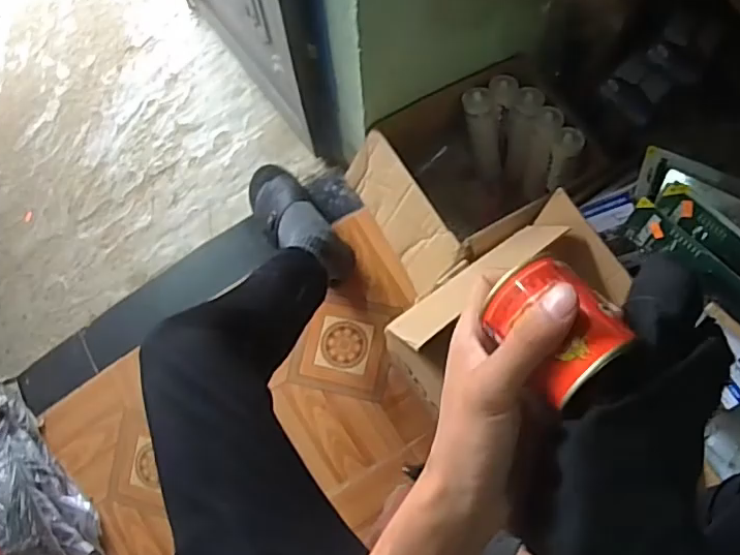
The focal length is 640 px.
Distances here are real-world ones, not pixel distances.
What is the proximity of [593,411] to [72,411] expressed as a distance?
1.046m

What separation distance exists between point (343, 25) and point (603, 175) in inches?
18.53

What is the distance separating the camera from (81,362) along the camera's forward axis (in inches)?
42.60

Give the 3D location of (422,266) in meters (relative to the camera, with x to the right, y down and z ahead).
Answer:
(0.077, -0.016, 0.938)

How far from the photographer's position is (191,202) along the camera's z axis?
4.033ft

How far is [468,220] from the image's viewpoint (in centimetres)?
115.7

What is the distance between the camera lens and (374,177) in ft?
3.154

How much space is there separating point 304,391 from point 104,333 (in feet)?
1.317

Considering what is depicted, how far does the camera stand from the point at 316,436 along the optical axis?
1.022m

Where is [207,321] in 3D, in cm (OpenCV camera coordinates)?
(-16.9, 4.2, 64.0)

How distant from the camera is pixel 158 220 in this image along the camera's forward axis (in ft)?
3.993

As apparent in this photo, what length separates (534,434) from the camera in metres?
0.310

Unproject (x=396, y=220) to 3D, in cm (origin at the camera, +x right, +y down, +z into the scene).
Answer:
(3.9, -8.5, 95.6)

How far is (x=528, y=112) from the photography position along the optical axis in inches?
37.18

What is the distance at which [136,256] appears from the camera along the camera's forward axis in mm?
1185
